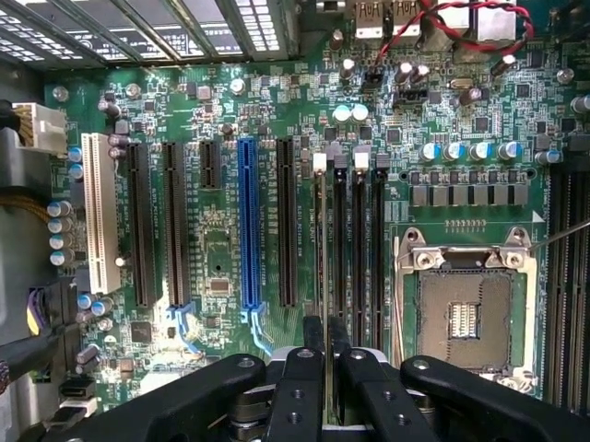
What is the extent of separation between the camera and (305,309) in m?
0.20

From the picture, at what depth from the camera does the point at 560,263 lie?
189mm

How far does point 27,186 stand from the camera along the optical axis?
0.19m

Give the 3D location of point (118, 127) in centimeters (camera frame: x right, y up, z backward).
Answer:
(-9.6, 5.3, -19.6)

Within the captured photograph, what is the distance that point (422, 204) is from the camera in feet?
0.62

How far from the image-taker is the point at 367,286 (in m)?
0.20

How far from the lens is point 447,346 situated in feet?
0.65

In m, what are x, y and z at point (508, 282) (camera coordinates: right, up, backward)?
(0.115, -0.031, -0.193)

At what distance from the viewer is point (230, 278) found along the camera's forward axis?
203mm

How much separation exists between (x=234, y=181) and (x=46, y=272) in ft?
0.39

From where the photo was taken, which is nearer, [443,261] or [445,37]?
[445,37]

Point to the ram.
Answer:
(322, 267)

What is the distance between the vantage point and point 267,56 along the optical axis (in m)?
0.19

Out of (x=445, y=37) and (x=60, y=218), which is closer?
(x=445, y=37)

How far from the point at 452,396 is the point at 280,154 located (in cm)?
13.1

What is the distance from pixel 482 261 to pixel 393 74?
0.11m

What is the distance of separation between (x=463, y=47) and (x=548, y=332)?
0.16 metres

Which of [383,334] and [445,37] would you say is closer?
[445,37]
